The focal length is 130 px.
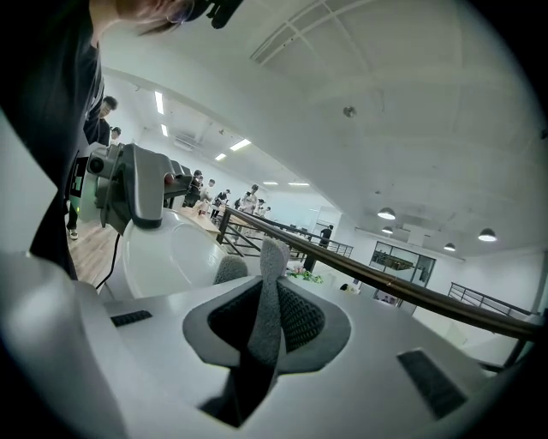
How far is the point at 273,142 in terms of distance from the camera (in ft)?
7.168

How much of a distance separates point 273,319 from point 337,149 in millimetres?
3800

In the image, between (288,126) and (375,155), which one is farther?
(375,155)

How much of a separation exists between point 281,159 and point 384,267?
24.300 ft

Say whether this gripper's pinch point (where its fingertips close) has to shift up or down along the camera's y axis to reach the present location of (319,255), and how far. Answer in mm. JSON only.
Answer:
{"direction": "down", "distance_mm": 182}

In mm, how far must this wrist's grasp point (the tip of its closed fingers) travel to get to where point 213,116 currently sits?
2296

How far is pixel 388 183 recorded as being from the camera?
3.257 meters

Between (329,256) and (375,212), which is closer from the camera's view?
(329,256)

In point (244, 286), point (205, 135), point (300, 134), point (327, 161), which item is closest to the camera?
point (244, 286)

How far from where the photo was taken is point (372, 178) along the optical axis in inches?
137.74

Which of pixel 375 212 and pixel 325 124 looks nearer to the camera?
pixel 325 124

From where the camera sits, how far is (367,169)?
127.34 inches

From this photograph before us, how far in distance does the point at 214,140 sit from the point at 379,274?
21.432ft

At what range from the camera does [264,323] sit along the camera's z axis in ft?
0.305

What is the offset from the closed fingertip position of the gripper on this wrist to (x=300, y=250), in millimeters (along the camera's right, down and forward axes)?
(204, 179, 713)

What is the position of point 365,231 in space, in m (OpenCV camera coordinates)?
(5.076, 0.891, 6.052)

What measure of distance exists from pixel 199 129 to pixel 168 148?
2157 mm

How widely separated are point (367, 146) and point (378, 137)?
37.3 cm

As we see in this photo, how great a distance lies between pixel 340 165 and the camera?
10.596 ft

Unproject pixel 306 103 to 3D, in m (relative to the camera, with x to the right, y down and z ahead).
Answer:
(0.730, -2.267, 2.089)

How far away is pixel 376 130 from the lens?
2.033 meters

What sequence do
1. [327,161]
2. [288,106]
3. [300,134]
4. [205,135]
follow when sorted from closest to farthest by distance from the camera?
[288,106], [300,134], [327,161], [205,135]

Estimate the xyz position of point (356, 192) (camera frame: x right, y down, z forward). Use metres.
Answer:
(3.158, -0.844, 4.231)

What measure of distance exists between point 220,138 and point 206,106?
395.1cm

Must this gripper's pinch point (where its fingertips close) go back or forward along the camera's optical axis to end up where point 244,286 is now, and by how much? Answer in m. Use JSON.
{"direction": "back", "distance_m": 0.020}

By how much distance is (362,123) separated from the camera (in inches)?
81.20

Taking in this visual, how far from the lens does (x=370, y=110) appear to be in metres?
1.684
